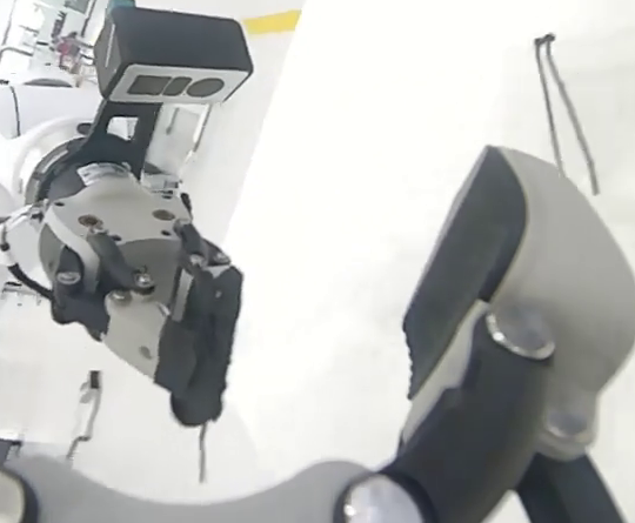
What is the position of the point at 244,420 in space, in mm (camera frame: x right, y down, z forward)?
(-86, 163, 602)

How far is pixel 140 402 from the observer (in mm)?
2897

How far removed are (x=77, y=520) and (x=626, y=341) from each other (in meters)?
0.08

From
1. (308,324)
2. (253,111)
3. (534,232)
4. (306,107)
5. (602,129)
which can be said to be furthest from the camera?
(253,111)

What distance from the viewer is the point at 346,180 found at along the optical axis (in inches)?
21.38

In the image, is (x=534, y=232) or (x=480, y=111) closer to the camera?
(x=534, y=232)

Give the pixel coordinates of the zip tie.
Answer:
[201,453]

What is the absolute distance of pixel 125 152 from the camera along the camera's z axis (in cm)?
28.2

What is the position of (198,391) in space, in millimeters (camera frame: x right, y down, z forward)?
(-47, 48, 209)

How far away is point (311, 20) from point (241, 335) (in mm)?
415

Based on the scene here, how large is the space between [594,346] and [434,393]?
24mm

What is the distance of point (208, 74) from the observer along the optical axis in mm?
227

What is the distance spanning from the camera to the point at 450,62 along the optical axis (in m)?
0.45

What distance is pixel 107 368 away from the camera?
11.259 ft

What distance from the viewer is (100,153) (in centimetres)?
27.6

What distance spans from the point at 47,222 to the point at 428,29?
39.0 cm

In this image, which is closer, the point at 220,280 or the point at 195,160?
the point at 220,280

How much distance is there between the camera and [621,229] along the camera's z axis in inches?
13.10
